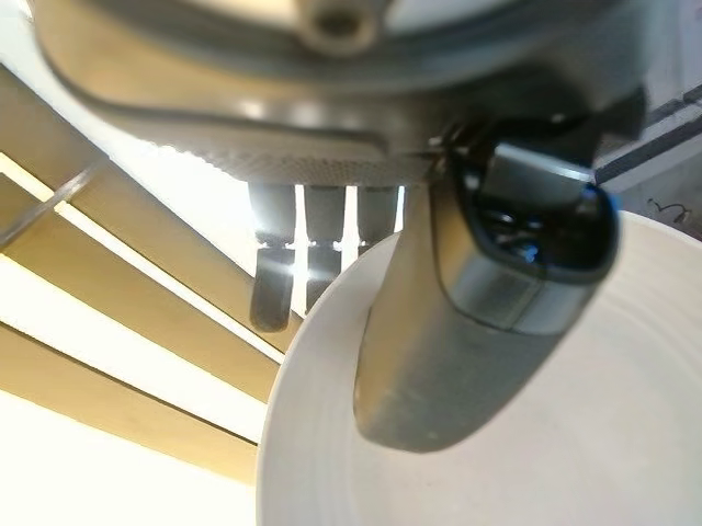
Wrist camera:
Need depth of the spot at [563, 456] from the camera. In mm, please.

126mm

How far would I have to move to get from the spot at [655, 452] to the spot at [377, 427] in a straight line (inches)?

4.4in

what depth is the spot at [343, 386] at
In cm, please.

11.5cm

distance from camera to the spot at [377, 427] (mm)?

88mm

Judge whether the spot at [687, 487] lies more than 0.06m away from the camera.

yes

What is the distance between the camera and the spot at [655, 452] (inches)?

4.8in

